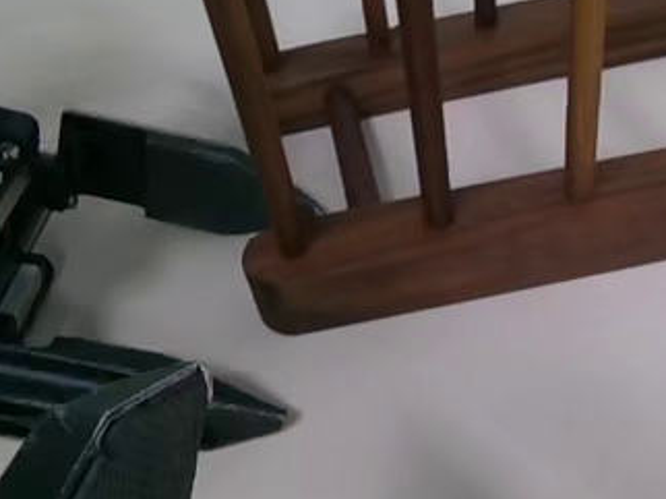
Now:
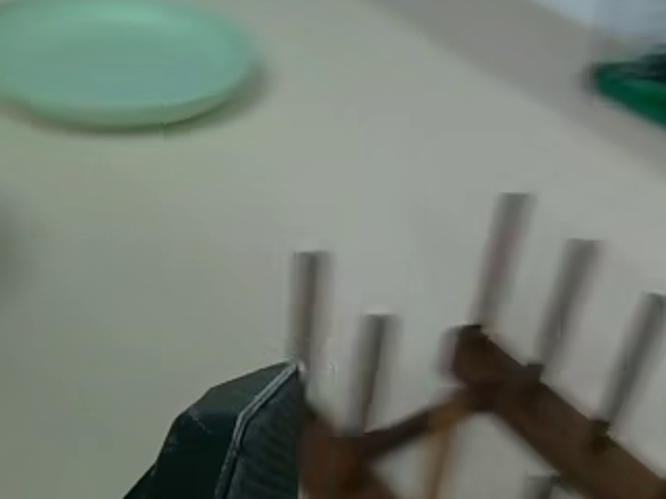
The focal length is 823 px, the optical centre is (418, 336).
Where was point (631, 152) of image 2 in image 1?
out of view
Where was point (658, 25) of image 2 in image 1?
out of view
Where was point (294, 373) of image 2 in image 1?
on the gripper
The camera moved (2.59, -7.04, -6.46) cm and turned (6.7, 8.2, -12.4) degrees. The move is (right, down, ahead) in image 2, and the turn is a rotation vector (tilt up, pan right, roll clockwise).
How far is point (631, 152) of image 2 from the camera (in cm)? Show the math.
Match in image 1: out of view, so can't triangulate
Estimated depth ≈ 59.1 cm
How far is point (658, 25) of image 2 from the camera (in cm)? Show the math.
Match in image 1: out of view, so can't triangulate
Estimated depth ≈ 71.7 cm
